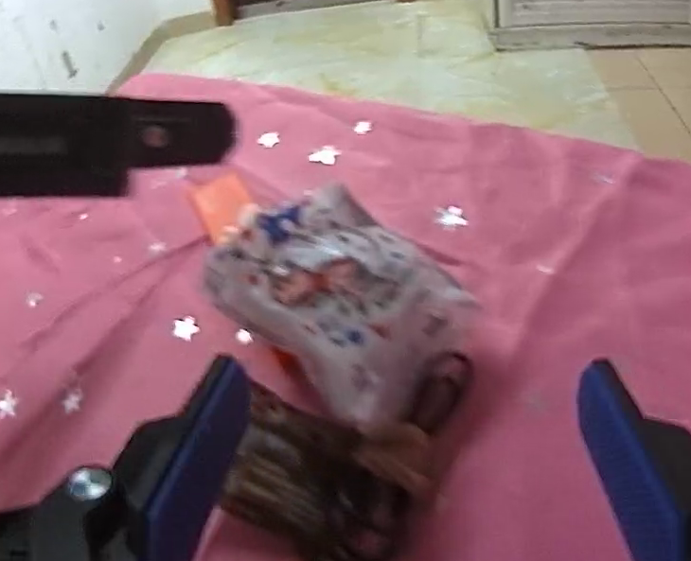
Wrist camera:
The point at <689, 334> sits 178mm from the camera.
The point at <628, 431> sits 86mm from the camera.
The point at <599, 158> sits 247mm from the camera.
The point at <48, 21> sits 1670mm from the camera.
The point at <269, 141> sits 303mm from the camera.
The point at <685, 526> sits 65mm from the camera.
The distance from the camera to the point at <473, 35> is 1987mm.
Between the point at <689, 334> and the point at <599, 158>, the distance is 103mm.
